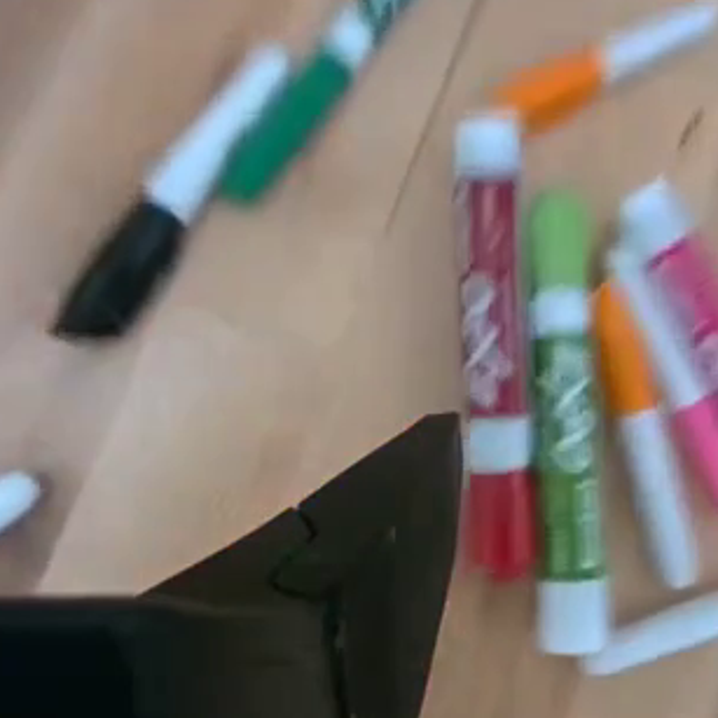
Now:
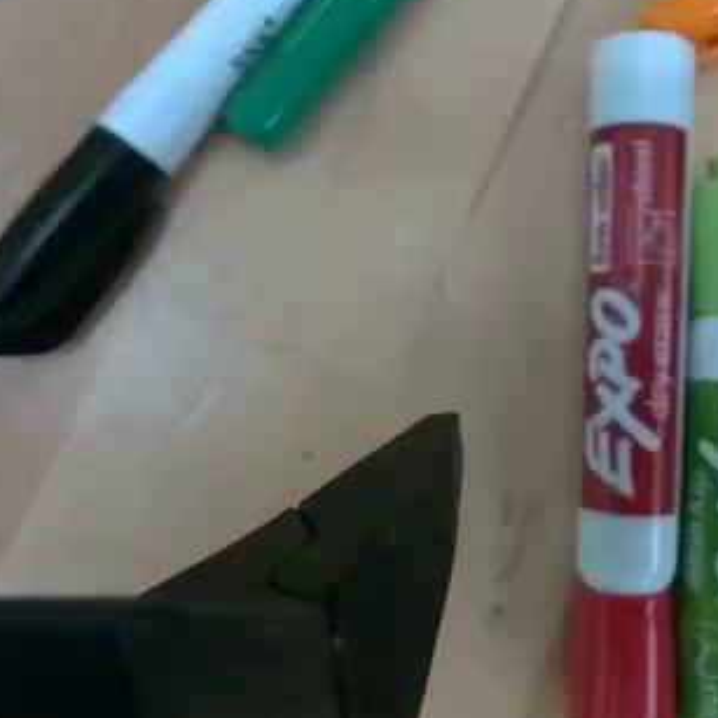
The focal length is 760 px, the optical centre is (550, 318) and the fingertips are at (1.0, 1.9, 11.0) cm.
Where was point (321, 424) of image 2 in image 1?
[290, 377]
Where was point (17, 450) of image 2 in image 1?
[96, 401]
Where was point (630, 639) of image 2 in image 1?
[504, 502]
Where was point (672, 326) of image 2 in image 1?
[514, 299]
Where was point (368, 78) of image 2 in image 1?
[310, 156]
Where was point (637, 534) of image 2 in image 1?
[498, 433]
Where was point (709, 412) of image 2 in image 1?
[545, 356]
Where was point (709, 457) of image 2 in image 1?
[544, 383]
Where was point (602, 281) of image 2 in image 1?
[466, 276]
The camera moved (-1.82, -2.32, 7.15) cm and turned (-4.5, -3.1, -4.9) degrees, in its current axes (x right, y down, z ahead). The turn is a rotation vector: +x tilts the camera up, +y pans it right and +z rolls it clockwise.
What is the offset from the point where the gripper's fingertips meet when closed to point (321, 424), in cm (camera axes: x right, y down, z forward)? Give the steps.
Same point in image 1: (290, 377)
Lens distortion: small
Corrected for the turn = (290, 377) rotated by (4.5, 3.1, 4.9) degrees = (334, 297)
Parallax in y = 297 - 424 = -127 px
Pixels from centre = 297 - 318 = -21 px
Depth = (focal length * move down - pixels from centre * move ahead) / parallax = (760 * (-2.32) - (-21) * 7.15) / (-127) = (-1763.2 - (-150.15)) / (-127) = -1613.05 / (-127) = 12.7 cm
Right of the camera = (x - centre x) * depth / focal length = (321 - 550) * 12.7 / 760 = -3.8 cm
Down from the camera = (y - centre y) * depth / focal length = (424 - 318) * 12.7 / 760 = 1.8 cm
From the fingertips = (right, down, depth) - fingertips = (-3.8, 1.8, 12.7) - (1.0, 1.9, 11.0) = (-4.8, -0.1, 1.7) cm
Would the fingertips close on that exact spot? no
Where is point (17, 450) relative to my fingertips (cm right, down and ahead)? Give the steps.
Same point in image 1: (96, 401)
Lens distortion: small
Corrected for the turn = (96, 401) rotated by (4.5, 3.1, 4.9) degrees = (149, 303)
Parallax in y = 303 - 450 = -147 px
Pixels from centre = 303 - 318 = -15 px
Depth = (focal length * move down - pixels from centre * move ahead) / parallax = (760 * (-2.32) - (-15) * 7.15) / (-147) = (-1763.2 - (-107.25)) / (-147) = -1655.95 / (-147) = 11.3 cm
Right of the camera ~ -8.1 cm
Down from the camera ~ 2.0 cm
From the fingertips = (right, down, depth) - fingertips = (-8.1, 2.0, 11.3) - (1.0, 1.9, 11.0) = (-9.1, 0.1, 0.3) cm
Would the fingertips close on that exact spot? no
